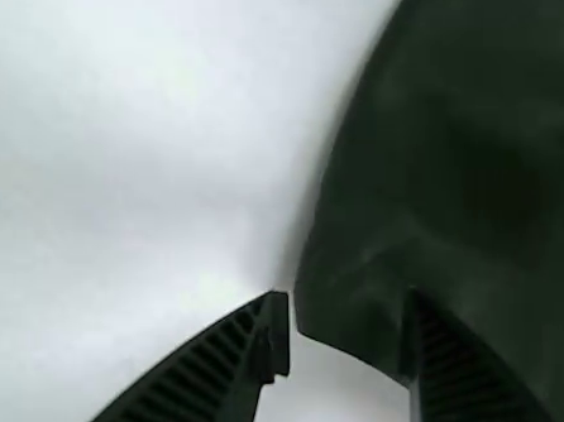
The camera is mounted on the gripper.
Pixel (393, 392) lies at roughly 0.178m from the camera.
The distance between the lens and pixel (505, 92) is 0.156m.
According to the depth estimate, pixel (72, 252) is 0.167m from the camera.
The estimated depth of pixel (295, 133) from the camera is 0.161m.
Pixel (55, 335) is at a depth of 0.172m.
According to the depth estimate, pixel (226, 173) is 0.163m from the camera.
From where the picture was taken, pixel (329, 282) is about 0.164m away.
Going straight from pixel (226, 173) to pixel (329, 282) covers 0.043m.
